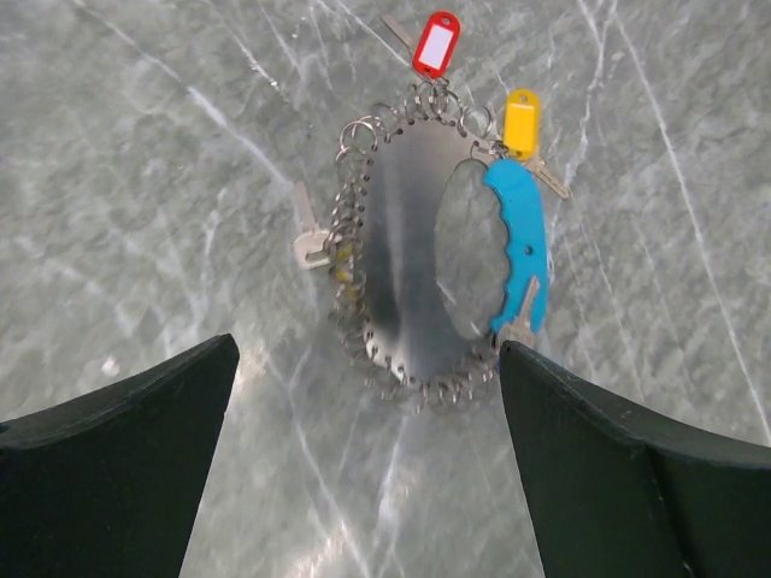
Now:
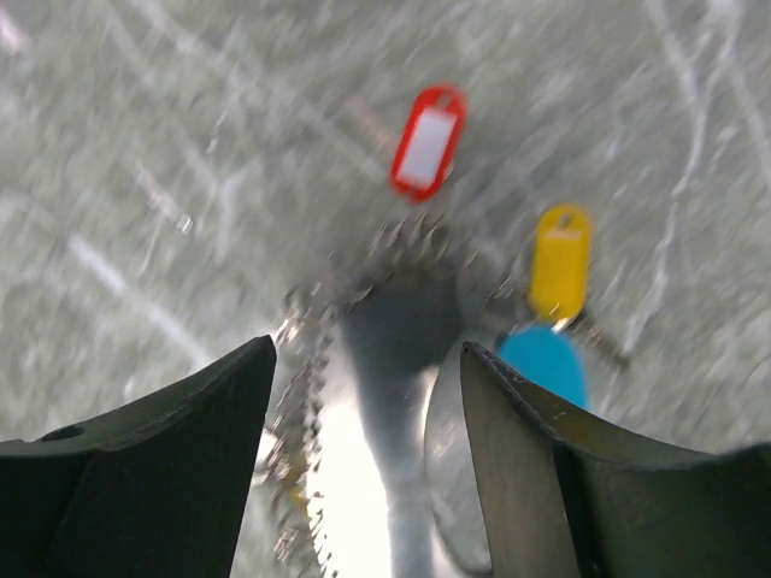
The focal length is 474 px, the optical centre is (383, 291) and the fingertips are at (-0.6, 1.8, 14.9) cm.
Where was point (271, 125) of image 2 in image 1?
[334, 27]
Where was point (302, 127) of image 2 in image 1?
[355, 29]
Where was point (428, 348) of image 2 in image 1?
[436, 171]
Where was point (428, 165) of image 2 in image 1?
[437, 58]
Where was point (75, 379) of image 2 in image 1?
[181, 186]
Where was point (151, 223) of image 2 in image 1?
[249, 80]
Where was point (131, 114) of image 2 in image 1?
[241, 11]
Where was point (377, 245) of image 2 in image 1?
[404, 104]
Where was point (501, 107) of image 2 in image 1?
[481, 29]
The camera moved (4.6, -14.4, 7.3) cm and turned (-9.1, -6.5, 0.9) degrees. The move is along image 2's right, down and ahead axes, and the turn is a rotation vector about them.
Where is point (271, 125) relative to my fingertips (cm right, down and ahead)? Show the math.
Match in image 1: (334, 27)
Lens distortion: small
With the camera's turn undone = (334, 27) rotated by (9.1, 6.5, -0.9) degrees = (380, -80)
Shift in y = -80 - 125 = -205 px
Pixels from centre = -80 - 291 = -371 px
Depth = (focal length * move down - pixels from centre * move ahead) / shift = (474 * (-14.4) - (-371) * 7.3) / (-205) = (-6825.6 - (-2708.3)) / (-205) = -4117.3 / (-205) = 20.1 cm
Right of the camera = (x - centre x) * depth / focal length = (271 - 383) * 20.1 / 474 = -4.7 cm
Down from the camera = (y - centre y) * depth / focal length = (125 - 291) * 20.1 / 474 = -7.0 cm
Offset = (right, down, depth) - fingertips = (-4.7, -7.0, 20.1) - (-0.6, 1.8, 14.9) = (-4.1, -8.8, 5.2) cm
Would the fingertips close on that exact spot? no
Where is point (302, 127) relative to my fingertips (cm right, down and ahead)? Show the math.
Match in image 1: (355, 29)
Lens distortion: small
With the camera's turn undone = (355, 29) rotated by (9.1, 6.5, -0.9) degrees = (404, -79)
Shift in y = -79 - 127 = -206 px
Pixels from centre = -79 - 291 = -370 px
Depth = (focal length * move down - pixels from centre * move ahead) / shift = (474 * (-14.4) - (-370) * 7.3) / (-206) = (-6825.6 - (-2701)) / (-206) = -4124.6 / (-206) = 20.0 cm
Right of the camera = (x - centre x) * depth / focal length = (302 - 383) * 20.0 / 474 = -3.4 cm
Down from the camera = (y - centre y) * depth / focal length = (127 - 291) * 20.0 / 474 = -6.9 cm
Offset = (right, down, depth) - fingertips = (-3.4, -6.9, 20.0) - (-0.6, 1.8, 14.9) = (-2.8, -8.7, 5.1) cm
Would the fingertips close on that exact spot? no
